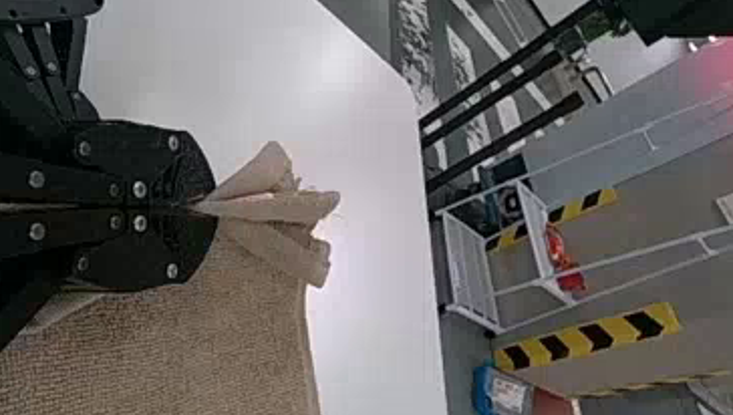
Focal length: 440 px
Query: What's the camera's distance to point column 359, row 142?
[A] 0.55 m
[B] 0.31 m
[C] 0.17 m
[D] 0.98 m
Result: A
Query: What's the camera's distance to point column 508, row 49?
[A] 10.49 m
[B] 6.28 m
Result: B
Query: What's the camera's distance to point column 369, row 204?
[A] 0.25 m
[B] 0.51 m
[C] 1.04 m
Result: B
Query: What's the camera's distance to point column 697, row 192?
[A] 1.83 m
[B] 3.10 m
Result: A
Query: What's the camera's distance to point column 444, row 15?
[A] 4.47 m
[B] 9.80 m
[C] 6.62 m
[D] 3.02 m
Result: A
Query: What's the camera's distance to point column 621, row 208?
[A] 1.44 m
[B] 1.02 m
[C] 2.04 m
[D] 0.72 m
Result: C
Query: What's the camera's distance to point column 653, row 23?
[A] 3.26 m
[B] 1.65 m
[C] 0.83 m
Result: B
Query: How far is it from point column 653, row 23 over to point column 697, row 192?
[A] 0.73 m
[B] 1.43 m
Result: A
